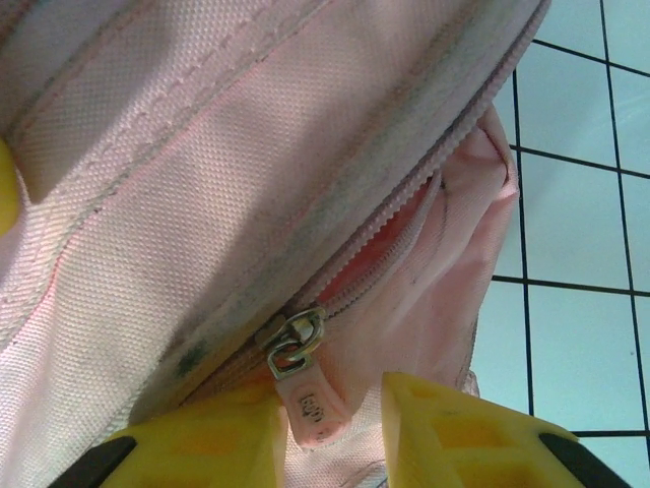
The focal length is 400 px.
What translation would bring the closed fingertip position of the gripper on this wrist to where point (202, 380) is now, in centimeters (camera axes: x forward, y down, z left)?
(-1.5, -0.8, 2.6)

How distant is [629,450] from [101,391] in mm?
344

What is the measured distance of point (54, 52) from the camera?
0.06m

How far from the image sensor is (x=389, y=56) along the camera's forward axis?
70mm

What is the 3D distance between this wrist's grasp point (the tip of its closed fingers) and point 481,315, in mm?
199

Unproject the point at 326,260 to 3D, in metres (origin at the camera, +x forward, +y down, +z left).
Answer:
(0.077, 0.002, 0.000)

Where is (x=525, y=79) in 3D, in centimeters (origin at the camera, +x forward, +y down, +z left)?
(31.6, -13.4, -16.0)

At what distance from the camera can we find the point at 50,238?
6.8 cm

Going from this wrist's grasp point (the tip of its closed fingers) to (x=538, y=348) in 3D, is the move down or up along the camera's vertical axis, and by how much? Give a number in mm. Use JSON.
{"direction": "down", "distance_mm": 34}

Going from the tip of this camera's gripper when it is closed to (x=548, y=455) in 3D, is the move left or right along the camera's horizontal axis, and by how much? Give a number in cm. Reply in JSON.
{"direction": "right", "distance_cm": 3.0}

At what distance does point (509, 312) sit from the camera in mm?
271

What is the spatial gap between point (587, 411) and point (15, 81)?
0.34 metres

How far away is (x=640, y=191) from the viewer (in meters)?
0.33

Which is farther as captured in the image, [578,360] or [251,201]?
[578,360]

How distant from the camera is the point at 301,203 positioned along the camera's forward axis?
0.07 meters

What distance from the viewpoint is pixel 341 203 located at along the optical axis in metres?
0.07

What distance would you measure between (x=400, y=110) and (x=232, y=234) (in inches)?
1.47

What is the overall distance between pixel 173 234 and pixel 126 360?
2.5 cm

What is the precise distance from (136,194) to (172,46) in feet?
0.08

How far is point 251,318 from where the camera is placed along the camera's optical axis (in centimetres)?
7.5

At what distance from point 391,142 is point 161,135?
0.04 m

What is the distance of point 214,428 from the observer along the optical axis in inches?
2.71

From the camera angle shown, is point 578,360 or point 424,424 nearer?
point 424,424

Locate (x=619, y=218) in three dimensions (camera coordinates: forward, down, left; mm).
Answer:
(317, -24, -235)

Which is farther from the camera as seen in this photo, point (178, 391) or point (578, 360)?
point (578, 360)
